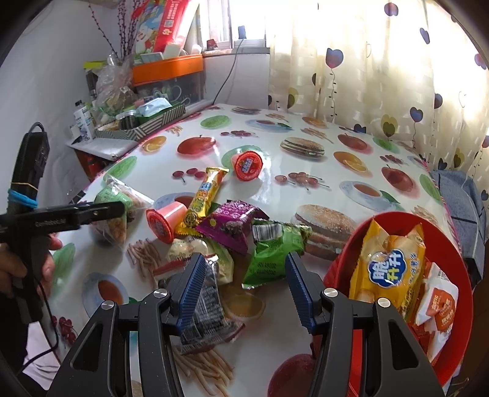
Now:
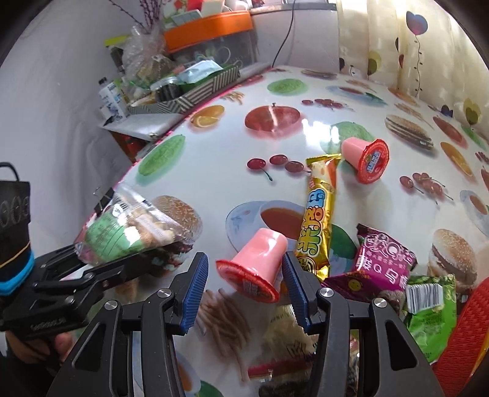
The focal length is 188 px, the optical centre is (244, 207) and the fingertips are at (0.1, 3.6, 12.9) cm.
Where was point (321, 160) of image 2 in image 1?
[216, 169]
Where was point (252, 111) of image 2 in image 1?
[184, 141]
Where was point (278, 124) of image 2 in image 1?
[198, 149]
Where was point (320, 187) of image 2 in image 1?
[209, 181]
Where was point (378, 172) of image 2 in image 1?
[253, 172]
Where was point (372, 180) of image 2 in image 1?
[249, 178]
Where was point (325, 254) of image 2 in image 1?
[203, 211]
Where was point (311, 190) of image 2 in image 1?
[202, 183]
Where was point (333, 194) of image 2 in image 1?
[217, 186]
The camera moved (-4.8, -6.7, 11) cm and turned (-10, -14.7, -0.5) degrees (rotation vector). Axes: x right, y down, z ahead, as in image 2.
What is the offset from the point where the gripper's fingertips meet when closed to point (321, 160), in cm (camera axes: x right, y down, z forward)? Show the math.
In image 1: (216, 169)
Lens distortion: too large to triangulate
Depth ≈ 16.7 cm
Right of the camera ≈ 7.5 cm
Down from the camera ≈ -4.6 cm
Offset = (right, down, depth) - fingertips = (7.5, -4.6, 16.7) - (0.1, 3.6, 12.9) = (7.4, -8.2, 3.8) cm
Would the fingertips close on that exact spot? no
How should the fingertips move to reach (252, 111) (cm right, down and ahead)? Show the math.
In image 1: (184, 141)
Lens distortion: too large to triangulate
Depth ≈ 27.7 cm
Right of the camera ≈ 1.4 cm
Down from the camera ≈ -15.6 cm
Offset = (right, down, depth) - fingertips = (1.4, -15.6, 27.7) - (0.1, 3.6, 12.9) = (1.3, -19.2, 14.8) cm
Would the fingertips close on that exact spot? no
